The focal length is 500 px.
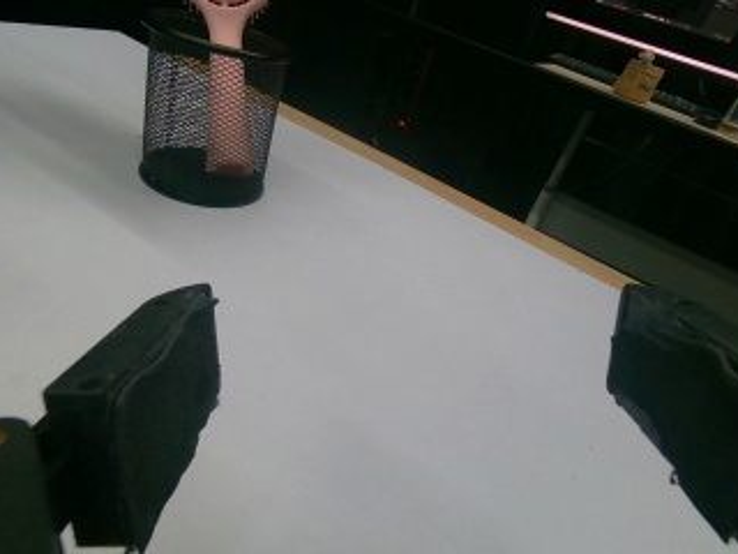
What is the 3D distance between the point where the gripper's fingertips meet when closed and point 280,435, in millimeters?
108

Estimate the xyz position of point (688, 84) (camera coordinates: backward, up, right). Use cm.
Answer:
(-136.6, 53.2, 88.1)

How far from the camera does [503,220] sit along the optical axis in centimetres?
52.6

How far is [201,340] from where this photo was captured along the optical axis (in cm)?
8.8

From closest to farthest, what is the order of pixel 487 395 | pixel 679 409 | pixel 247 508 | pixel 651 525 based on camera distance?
pixel 679 409
pixel 247 508
pixel 651 525
pixel 487 395

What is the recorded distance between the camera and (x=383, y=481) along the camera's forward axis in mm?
191

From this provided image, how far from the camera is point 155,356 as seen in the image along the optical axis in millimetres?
72

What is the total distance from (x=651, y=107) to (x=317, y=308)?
113.5 cm

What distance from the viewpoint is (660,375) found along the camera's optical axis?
0.079m

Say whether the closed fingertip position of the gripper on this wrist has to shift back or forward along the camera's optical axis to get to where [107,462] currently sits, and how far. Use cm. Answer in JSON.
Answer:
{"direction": "back", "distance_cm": 5.0}

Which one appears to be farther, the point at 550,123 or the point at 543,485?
the point at 550,123

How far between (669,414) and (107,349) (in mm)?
85

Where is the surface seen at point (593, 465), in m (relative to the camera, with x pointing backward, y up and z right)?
(-0.231, -0.087, 0.105)

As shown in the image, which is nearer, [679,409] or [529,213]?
[679,409]

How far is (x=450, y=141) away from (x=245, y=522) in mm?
1737

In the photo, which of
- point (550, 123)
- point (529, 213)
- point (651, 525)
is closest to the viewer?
point (651, 525)

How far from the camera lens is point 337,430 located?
0.205 m

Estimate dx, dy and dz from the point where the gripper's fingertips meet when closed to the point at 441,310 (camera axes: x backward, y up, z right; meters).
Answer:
(-0.191, -0.012, 0.034)

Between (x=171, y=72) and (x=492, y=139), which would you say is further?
(x=492, y=139)

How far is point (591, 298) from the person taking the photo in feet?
1.237

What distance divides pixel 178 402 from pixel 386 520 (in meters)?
0.124

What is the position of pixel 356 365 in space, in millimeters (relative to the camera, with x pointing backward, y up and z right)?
(-241, -43, -6)

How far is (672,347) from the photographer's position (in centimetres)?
7.6

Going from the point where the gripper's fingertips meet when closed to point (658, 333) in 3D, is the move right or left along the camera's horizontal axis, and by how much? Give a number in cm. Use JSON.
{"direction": "right", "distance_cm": 3.6}

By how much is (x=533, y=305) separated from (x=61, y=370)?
0.908 ft

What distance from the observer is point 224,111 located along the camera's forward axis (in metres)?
0.297

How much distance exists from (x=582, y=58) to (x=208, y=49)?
4.782 feet
